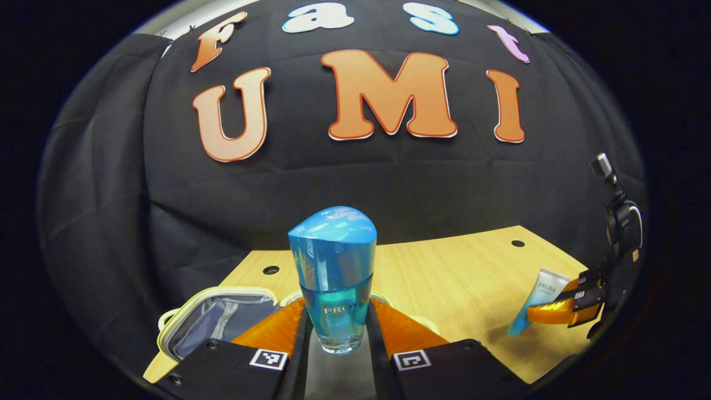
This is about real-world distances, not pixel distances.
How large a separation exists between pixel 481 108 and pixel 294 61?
2.006 feet

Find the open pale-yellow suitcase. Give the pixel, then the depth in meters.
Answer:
(213,314), 0.318 meters

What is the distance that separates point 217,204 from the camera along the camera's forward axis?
0.63 metres

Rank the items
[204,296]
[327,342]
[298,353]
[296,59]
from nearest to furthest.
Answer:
[298,353] → [327,342] → [204,296] → [296,59]

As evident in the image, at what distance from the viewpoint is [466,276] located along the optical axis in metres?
0.46

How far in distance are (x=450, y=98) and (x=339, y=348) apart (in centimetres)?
69.6

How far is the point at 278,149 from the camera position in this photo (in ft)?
1.85

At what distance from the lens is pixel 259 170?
59.0 centimetres

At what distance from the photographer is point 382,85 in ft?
1.63

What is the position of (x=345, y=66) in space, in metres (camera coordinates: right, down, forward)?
(-0.018, -0.439, 0.474)

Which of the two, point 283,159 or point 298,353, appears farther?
point 283,159

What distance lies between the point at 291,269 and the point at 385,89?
0.69 m

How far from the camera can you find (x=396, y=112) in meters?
0.53

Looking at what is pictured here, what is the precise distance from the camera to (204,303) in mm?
343

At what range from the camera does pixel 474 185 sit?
612 mm

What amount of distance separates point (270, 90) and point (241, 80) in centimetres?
12.3

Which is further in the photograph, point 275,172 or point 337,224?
point 275,172

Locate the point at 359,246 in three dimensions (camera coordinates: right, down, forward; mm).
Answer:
(2, 23, 88)

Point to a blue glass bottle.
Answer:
(335, 276)
